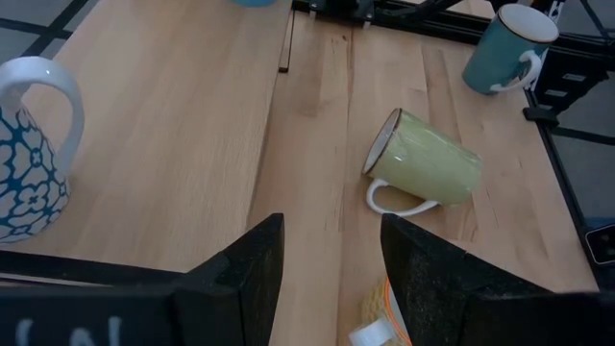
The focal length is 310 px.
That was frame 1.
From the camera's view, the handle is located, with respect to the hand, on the left.
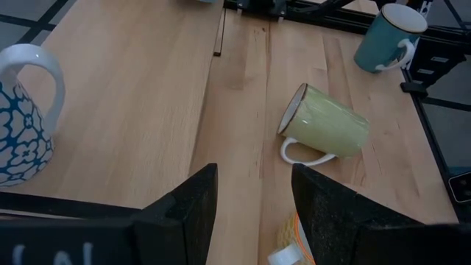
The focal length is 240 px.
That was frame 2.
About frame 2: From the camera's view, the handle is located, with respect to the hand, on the left.
